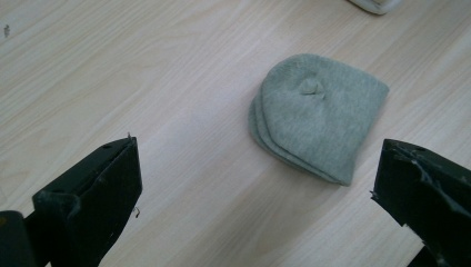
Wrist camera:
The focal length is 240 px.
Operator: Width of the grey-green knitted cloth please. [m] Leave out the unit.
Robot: 0.076
